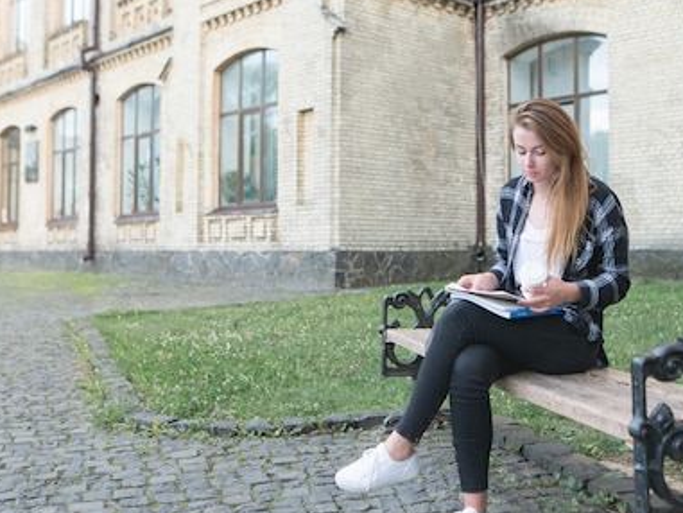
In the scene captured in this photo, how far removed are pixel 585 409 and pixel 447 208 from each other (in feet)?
38.6

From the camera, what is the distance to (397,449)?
9.70 feet

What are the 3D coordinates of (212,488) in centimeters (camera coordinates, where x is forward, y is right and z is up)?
(335, -54, -98)

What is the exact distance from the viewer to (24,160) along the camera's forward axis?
2286cm

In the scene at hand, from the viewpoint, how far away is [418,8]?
1352 cm

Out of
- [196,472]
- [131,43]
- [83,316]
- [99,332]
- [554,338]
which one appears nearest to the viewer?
[554,338]

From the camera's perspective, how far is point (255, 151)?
14.5 meters

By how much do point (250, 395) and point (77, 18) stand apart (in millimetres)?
18428

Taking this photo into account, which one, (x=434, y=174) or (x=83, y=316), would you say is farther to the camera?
(x=434, y=174)

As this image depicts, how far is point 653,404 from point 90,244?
18.2m

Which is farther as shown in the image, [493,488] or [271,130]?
[271,130]

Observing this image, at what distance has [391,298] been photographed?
4177 millimetres

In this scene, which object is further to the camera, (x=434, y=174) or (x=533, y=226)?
(x=434, y=174)

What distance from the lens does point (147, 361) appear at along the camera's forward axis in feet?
19.7

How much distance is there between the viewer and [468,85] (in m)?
14.3

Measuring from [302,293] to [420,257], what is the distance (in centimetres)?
242

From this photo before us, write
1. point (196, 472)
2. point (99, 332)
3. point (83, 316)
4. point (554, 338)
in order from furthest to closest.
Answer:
point (83, 316), point (99, 332), point (196, 472), point (554, 338)

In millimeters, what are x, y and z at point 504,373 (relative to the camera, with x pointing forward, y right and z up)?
(2943, 624, -447)

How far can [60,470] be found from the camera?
366cm

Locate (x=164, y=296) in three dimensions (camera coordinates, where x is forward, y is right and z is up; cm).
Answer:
(1227, -277, -62)

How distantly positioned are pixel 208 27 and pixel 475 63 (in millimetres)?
5376

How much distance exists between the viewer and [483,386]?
277 centimetres

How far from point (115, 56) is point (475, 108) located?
29.5 ft
